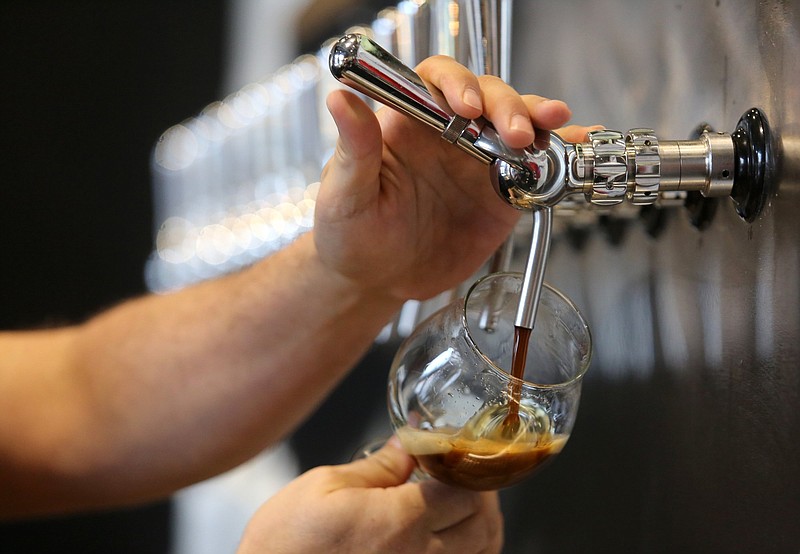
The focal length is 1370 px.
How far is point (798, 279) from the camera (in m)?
0.528
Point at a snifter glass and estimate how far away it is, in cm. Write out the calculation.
Pixel: (485, 389)
Edges: (423, 471), (561, 295)
Size in the image = √((561 - 423)² + (471 - 295)²) = 224 px
Real size ≈ 9.5 cm
Depth = focal length × real size / size in the image = 1370 × 9.5 / 224 = 58.1 cm
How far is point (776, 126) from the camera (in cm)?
54.4
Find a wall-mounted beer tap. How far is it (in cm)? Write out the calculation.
Pixel: (576, 163)
Edges: (333, 73), (765, 193)
Size in the image = √((765 - 333)² + (193 - 73)²) = 448 px
Real size ≈ 18.5 cm
Depth = focal length × real size / size in the image = 1370 × 18.5 / 448 = 56.6 cm
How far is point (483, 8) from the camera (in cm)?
66.3
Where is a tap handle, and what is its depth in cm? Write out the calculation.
Pixel: (467, 134)
Edges: (333, 46), (561, 194)
Size in the image = √((561 - 333)² + (194 - 46)²) = 272 px
Real size ≈ 11.2 cm
Depth = focal length × real size / size in the image = 1370 × 11.2 / 272 = 56.4 cm
